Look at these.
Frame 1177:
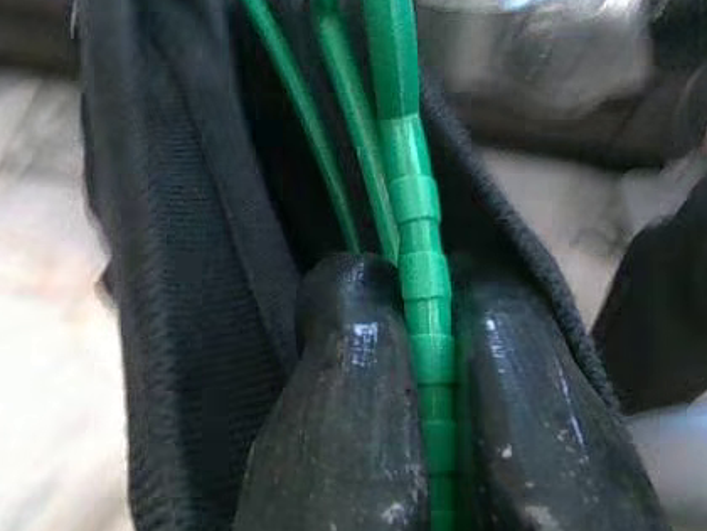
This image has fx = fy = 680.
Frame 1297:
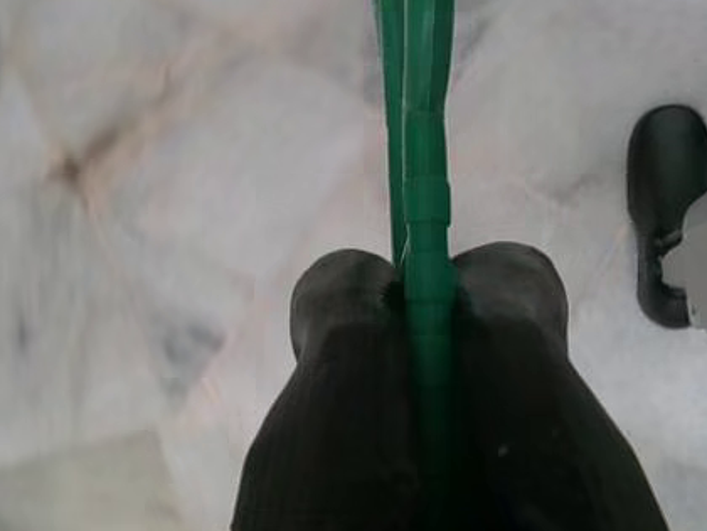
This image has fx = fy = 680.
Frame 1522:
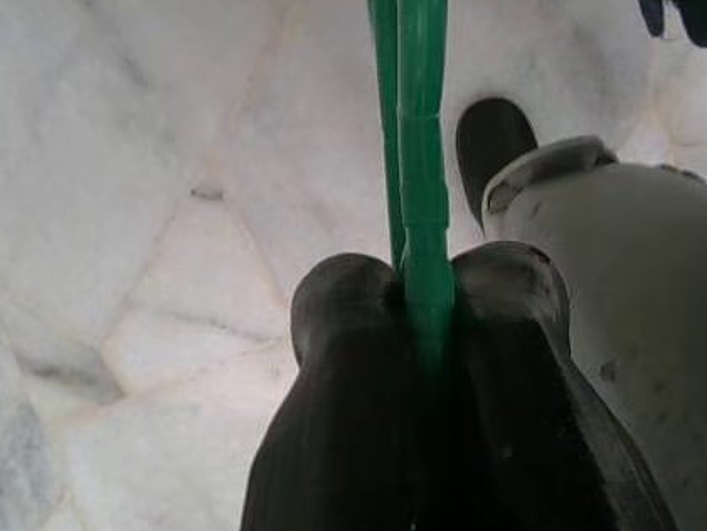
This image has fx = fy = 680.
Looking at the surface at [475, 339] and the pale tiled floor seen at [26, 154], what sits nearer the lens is the surface at [475, 339].
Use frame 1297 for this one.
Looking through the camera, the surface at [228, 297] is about 717 mm away.
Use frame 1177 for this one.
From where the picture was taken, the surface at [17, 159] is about 1226 mm away.
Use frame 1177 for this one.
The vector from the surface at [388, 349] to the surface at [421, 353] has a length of 7 mm.
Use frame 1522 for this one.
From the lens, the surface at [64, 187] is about 651 mm away.
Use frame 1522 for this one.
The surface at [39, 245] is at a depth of 666 mm.
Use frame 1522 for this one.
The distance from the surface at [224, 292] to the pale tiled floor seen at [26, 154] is 233 mm.
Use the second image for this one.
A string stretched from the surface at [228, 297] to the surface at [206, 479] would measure 213 mm.
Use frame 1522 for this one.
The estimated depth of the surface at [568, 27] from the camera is 560 mm.
